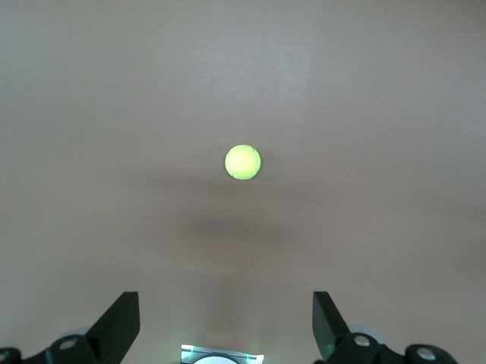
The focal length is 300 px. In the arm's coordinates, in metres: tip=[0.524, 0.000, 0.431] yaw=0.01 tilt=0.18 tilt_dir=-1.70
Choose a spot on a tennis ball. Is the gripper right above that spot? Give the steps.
Tennis ball: at (244, 162)
Spot straight below the gripper: (244, 165)
Error right in the picture ~ -0.001 m
Error up in the picture ~ 0.005 m
Picture right, in the arm's axes = (cos(yaw), sin(yaw)) = (cos(0.01), sin(0.01)) = (1.000, 0.010)
Picture up, in the arm's axes = (-sin(yaw), cos(yaw)) = (-0.010, 1.000)
Move = error right * picture right + error up * picture up = -0.001 * (1.000, 0.010) + 0.005 * (-0.010, 1.000) = (-0.001, 0.005) m
New position = tip + move = (0.524, 0.000) + (-0.001, 0.005) = (0.523, 0.005) m
Length of the move = sqrt((-0.001)**2 + 0.005**2) = 0.005 m
Lined up (within 0.02 m)? 0.005 < 0.02, so yes
